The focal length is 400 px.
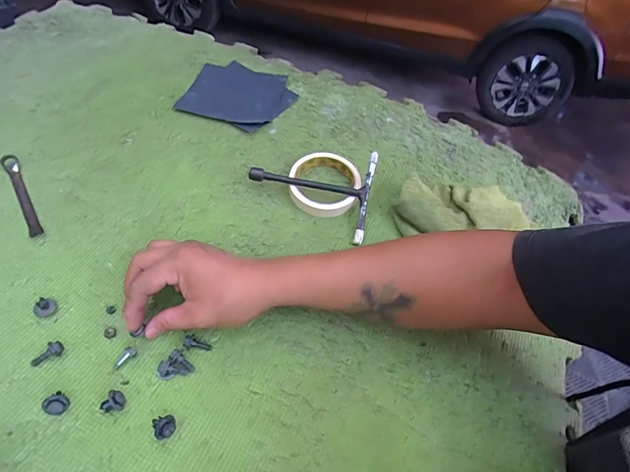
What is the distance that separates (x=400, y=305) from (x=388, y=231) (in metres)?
0.141

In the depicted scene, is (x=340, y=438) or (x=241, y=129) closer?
(x=340, y=438)

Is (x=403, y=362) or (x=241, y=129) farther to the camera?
(x=241, y=129)

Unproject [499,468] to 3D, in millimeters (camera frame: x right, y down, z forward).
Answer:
(172, 216, 368)

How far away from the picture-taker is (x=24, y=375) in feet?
1.135

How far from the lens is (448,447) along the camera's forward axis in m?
0.371

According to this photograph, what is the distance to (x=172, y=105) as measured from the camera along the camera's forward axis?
58.7 cm

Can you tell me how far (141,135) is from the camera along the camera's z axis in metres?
0.553

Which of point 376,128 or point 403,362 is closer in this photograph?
point 403,362

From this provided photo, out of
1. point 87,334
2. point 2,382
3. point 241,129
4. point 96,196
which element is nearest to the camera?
point 2,382

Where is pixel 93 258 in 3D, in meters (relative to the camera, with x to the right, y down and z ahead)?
(-0.243, 0.025, 0.435)

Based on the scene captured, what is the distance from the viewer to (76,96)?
597 mm

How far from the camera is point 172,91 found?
1.995 ft

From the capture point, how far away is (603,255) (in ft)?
0.964

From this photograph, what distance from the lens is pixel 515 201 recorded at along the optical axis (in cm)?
56.4

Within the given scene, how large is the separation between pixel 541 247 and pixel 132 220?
432 mm

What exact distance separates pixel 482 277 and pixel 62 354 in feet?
1.273

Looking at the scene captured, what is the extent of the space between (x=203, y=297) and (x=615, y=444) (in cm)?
35.2

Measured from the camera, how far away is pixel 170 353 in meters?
0.381

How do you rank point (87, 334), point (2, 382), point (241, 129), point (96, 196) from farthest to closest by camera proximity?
point (241, 129) → point (96, 196) → point (87, 334) → point (2, 382)

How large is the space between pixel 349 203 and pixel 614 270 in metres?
0.281

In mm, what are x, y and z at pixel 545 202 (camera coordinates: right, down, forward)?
(342, -50, 587)

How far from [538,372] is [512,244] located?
0.592 ft
